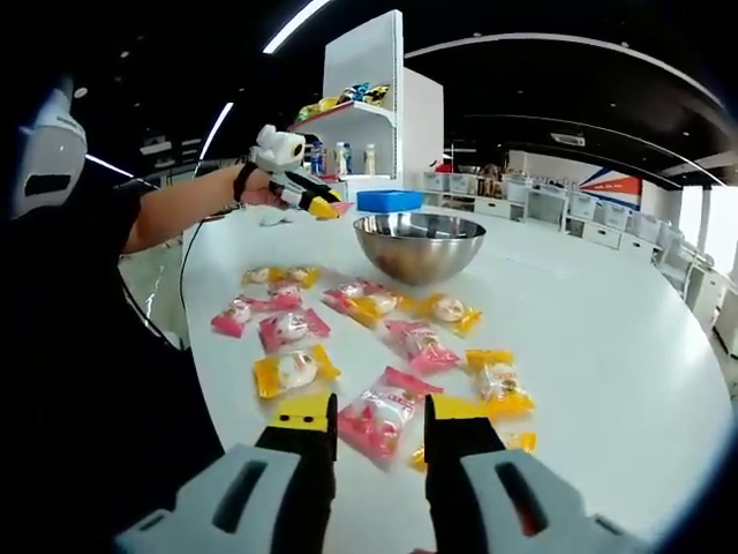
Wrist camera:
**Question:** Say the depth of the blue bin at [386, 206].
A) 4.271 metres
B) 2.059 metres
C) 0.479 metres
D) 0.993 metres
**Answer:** D)

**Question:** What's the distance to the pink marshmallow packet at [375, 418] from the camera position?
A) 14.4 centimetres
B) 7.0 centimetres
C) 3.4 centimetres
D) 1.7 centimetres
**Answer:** A)

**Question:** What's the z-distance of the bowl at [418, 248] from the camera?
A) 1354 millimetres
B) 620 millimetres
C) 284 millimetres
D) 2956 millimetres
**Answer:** C)

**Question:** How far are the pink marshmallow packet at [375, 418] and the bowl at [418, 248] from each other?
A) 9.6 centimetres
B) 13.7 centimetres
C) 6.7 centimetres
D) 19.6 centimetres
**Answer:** D)

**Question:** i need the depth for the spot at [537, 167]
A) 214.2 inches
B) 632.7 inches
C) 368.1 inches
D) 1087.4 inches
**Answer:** A)

